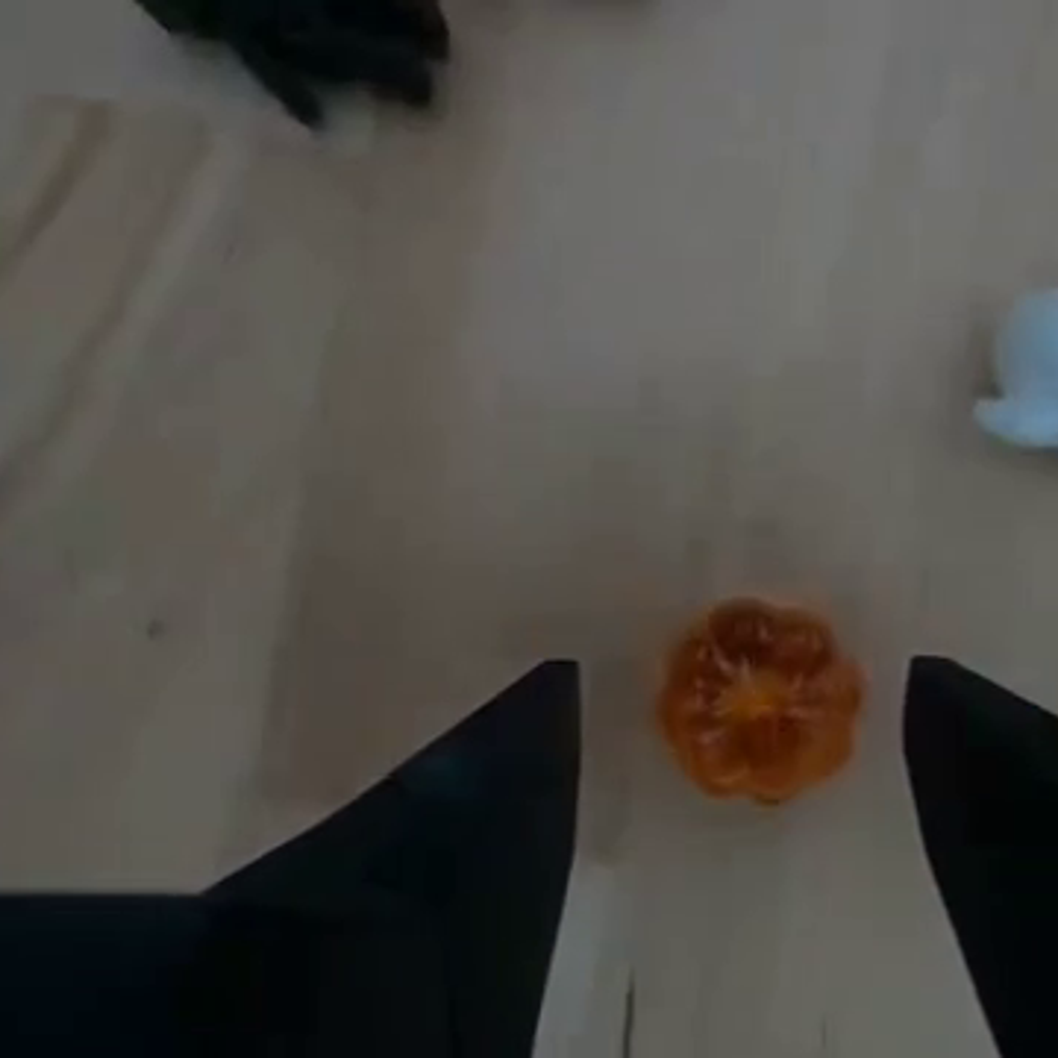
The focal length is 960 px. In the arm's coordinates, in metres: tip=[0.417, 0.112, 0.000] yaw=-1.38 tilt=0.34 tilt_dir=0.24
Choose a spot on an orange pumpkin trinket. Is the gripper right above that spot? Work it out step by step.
Orange pumpkin trinket: pixel (759, 706)
Spot straight below the gripper: (735, 695)
Offset right in the image ≈ 0.003 m
Offset up in the image ≈ -0.002 m
Image right, in the arm's axes = (cos(yaw), sin(yaw)) = (cos(-1.38), sin(-1.38)) = (0.190, -0.982)
Image up, in the arm's axes = (-sin(yaw), cos(yaw)) = (0.982, 0.190)
Move = offset right × image right + offset up × image up = 0.003 × (0.190, -0.982) + (-0.002) × (0.982, 0.190) = (-0.001, -0.003) m
Goal = tip + move = (0.417, 0.112) + (-0.001, -0.003) = (0.416, 0.109) m
Distance to move = √((-0.001)² + (-0.003)²) = 0.003 m
Lined up (within 0.02 m)? 0.003 < 0.02, so yes
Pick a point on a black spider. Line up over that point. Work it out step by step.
Black spider: pixel (315, 45)
Spot straight below the gripper: (735, 695)
Offset right in the image ≈ -0.046 m
Offset up in the image ≈ 0.071 m
Image right, in the arm's axes = (cos(yaw), sin(yaw)) = (cos(-1.38), sin(-1.38)) = (0.190, -0.982)
Image up, in the arm's axes = (-sin(yaw), cos(yaw)) = (0.982, 0.190)
Move = offset right × image right + offset up × image up = -0.046 × (0.190, -0.982) + 0.071 × (0.982, 0.190) = (0.061, 0.059) m
Goal = tip + move = (0.417, 0.112) + (0.061, 0.059) = (0.478, 0.171) m
Distance to move = √(0.061² + 0.059²) = 0.085 m
Lined up before moving (within 0.02 m)? 0.085 ≥ 0.02, so no
